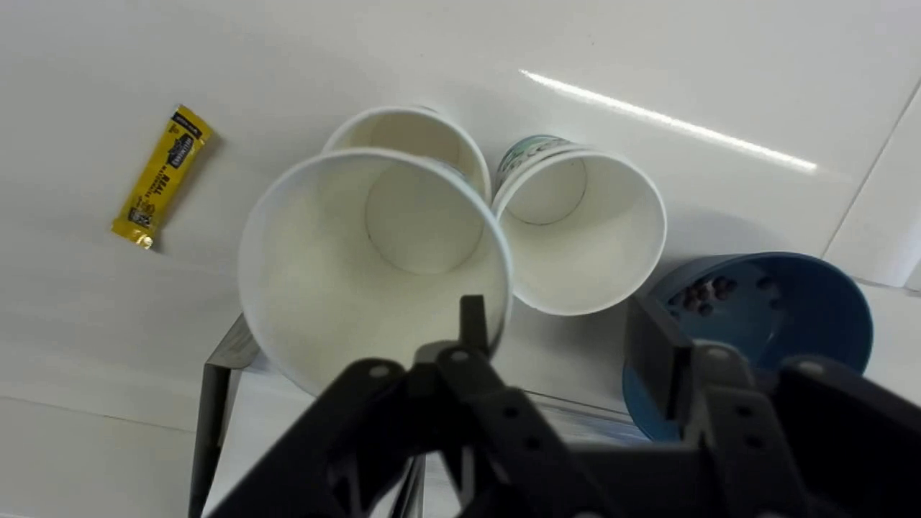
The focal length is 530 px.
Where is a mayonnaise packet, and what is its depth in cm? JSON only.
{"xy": [187, 134], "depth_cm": 35.2}
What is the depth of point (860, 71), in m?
0.352
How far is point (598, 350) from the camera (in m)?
0.438
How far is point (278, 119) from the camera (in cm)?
35.5
